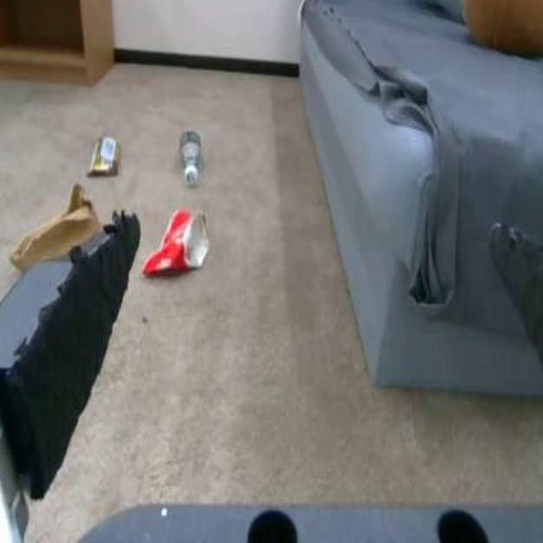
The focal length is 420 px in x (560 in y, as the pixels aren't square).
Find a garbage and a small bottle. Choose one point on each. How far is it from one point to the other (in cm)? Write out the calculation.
Garbage: at (183, 249), depth ~ 77.3 cm
Small bottle: at (189, 143), depth ~ 110.0 cm
Difference in the image plane ~ 20.7 cm
Depth difference = 110.0 - 77.3 = 32.7 cm
Distance = sqrt(difference in the image plane**2 + depth difference**2) = sqrt(20.7**2 + 32.7**2) = 38.7 cm
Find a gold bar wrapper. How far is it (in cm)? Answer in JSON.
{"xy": [105, 160], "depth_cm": 107.6}
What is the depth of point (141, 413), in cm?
55.6
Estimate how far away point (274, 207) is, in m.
1.01
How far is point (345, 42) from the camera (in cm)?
85.3
